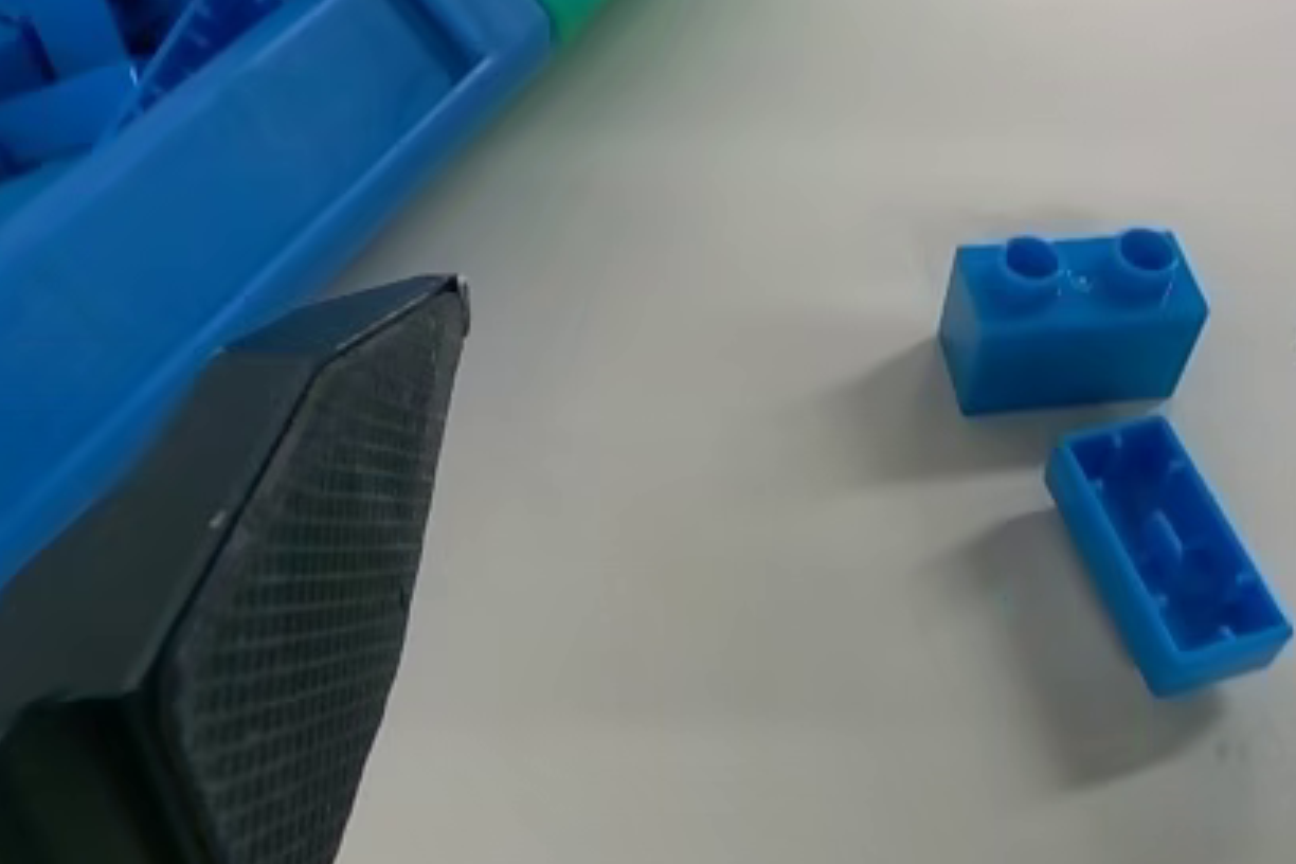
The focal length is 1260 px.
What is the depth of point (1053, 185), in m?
0.219
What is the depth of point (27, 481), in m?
0.134
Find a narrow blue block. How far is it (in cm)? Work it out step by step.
Pixel: (1189, 601)
Edges: (1088, 433), (1230, 674)
Span in the image = √((1230 - 1088)² + (674 - 433)²) = 280 px
Real span ≈ 3.5 cm
Depth = focal length × real span / span in the image = 1260 × 3.5 / 280 = 15.8 cm
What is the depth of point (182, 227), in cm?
15.1
